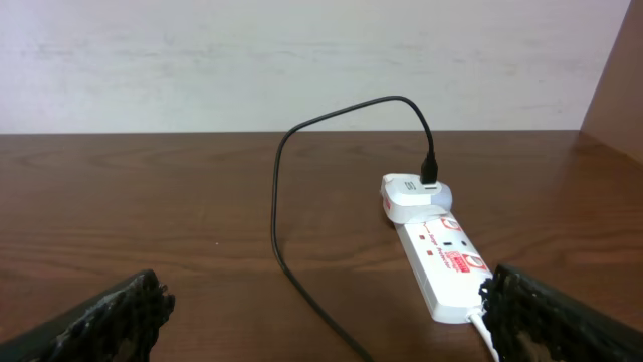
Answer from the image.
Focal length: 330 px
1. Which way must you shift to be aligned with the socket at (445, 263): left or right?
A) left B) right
B) right
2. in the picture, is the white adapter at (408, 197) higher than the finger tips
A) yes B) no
A) yes
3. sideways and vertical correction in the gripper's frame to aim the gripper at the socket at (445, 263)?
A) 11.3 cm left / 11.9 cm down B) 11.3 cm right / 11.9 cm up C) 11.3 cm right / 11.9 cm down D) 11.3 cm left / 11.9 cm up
C) 11.3 cm right / 11.9 cm down
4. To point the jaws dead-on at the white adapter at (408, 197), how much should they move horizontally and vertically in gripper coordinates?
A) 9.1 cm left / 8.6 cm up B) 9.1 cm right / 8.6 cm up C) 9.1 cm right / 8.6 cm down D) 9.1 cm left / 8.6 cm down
C) 9.1 cm right / 8.6 cm down
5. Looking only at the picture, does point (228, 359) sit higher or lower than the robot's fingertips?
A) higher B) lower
B) lower
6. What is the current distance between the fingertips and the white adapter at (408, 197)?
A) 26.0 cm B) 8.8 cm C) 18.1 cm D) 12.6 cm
A) 26.0 cm
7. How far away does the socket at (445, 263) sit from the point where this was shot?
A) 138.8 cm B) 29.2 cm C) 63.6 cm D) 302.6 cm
B) 29.2 cm
